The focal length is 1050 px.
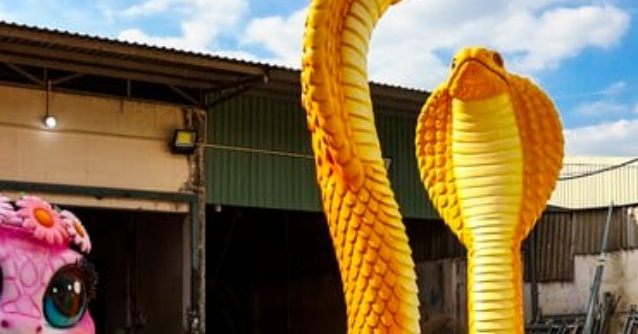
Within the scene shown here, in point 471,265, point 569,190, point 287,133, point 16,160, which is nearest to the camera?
point 471,265

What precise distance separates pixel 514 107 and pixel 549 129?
0.24m

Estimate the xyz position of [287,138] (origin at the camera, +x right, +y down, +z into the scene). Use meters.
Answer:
(-0.39, -0.35, 12.89)

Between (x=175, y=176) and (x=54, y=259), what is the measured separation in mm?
6964

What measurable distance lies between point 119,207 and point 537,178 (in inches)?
278

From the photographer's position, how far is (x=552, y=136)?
5250mm

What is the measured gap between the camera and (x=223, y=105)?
12.4 meters

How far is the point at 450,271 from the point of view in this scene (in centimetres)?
1466

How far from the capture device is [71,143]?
36.6 feet

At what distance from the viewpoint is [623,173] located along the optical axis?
18.3m

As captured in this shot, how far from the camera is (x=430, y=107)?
5306mm

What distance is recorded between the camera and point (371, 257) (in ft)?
14.0

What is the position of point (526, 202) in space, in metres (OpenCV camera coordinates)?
(1.03, 0.18, 5.14)

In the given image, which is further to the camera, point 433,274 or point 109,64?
point 433,274

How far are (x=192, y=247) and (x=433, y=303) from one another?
4.31 metres

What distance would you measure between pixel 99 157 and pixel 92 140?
196 millimetres

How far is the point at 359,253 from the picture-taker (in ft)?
14.1

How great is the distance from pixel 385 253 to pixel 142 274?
32.6 feet

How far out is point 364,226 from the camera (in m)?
4.30

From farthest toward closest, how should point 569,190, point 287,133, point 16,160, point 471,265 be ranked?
point 569,190 > point 287,133 > point 16,160 > point 471,265

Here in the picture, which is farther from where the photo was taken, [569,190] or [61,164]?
[569,190]

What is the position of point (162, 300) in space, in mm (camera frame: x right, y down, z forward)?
(-1904, 1635, 13069)

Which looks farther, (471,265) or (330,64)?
(471,265)
